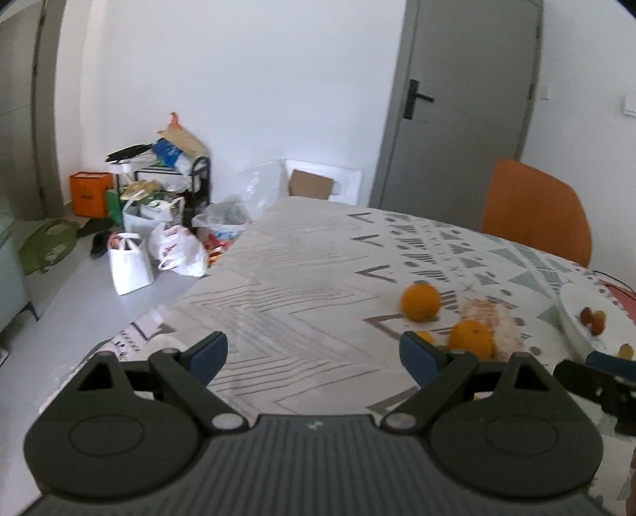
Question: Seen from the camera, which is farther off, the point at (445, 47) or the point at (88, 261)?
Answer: point at (88, 261)

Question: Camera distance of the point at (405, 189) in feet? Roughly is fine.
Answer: 5

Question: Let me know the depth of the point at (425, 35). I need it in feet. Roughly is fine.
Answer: 4

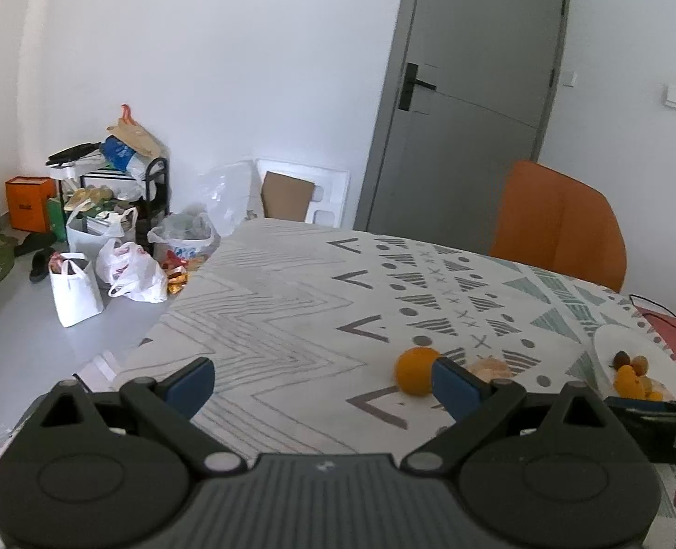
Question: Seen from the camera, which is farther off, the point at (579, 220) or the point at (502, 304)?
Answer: point at (579, 220)

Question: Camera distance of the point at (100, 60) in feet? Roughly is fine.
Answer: 4

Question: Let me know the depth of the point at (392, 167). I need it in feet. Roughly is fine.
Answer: 5

